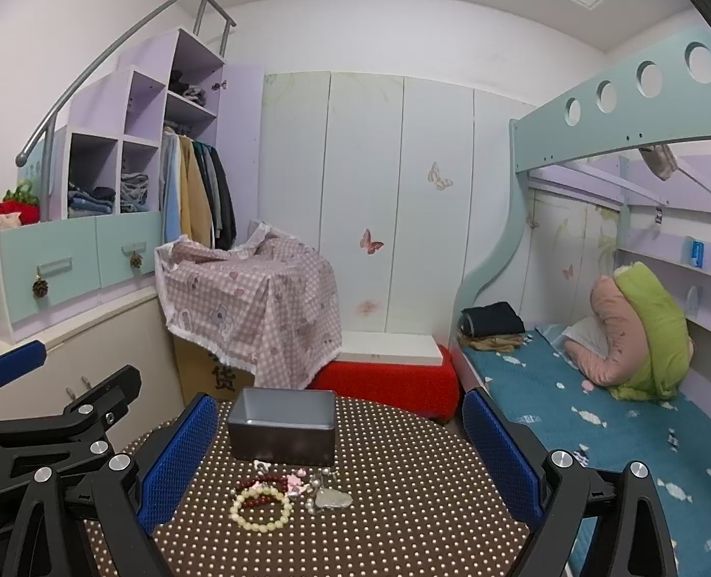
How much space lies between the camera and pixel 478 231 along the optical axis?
164.0cm

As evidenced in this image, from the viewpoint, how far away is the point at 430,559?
0.23 meters

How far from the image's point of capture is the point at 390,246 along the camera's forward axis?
1689 millimetres

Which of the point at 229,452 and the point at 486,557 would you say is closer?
the point at 486,557

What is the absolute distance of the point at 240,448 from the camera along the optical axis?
365 mm

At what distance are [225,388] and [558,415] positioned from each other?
49.69 inches

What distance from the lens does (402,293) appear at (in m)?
1.74

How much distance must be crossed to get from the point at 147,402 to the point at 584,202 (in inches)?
97.05

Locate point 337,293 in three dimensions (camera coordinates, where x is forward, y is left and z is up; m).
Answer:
(1.753, 0.099, -0.028)

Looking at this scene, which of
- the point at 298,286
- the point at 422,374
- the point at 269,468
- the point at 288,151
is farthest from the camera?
the point at 288,151

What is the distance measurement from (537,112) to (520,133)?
229 millimetres

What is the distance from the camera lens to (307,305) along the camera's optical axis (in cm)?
128.2

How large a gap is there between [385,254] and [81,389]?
151.0 cm

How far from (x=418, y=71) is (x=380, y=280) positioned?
1.25m

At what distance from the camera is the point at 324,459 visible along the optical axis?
37.2 cm

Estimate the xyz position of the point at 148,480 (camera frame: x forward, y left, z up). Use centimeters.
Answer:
(5.8, 5.4, -5.0)

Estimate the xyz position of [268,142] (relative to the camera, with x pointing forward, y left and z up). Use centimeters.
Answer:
(158.0, 46.8, 82.4)

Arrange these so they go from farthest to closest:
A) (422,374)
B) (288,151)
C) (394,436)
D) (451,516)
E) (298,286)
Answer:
(288,151) > (422,374) > (298,286) > (394,436) > (451,516)

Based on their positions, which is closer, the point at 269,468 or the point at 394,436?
the point at 269,468

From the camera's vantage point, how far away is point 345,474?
364 millimetres

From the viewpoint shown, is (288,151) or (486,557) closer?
(486,557)

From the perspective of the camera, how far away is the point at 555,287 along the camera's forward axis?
5.455 ft

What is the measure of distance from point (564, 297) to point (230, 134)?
2185mm
